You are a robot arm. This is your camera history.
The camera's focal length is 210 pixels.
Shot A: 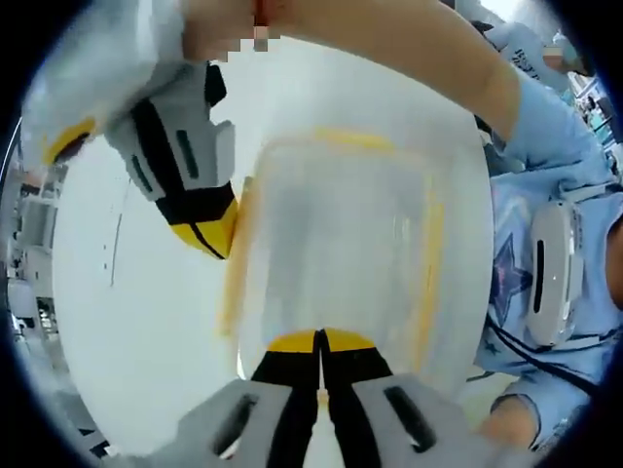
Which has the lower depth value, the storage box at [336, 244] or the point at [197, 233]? point at [197, 233]
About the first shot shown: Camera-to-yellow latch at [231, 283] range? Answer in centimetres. 20
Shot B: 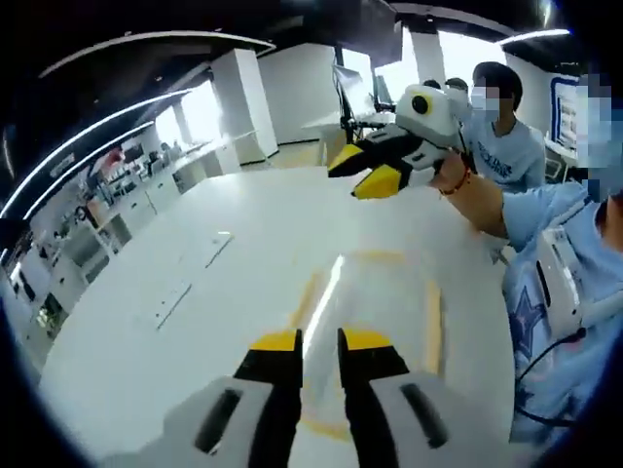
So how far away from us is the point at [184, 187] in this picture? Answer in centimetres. 306
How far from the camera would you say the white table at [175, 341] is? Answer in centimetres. 24
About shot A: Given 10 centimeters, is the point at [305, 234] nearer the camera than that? No.
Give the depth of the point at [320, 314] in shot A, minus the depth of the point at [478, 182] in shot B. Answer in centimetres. -6
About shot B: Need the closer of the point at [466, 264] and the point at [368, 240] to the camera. point at [466, 264]
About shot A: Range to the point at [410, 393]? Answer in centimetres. 5
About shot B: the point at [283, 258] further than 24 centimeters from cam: Yes.
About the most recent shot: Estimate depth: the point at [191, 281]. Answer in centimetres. 36
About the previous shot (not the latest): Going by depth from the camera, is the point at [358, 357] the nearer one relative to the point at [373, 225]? Yes.
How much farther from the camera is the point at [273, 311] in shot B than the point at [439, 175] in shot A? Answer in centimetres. 8
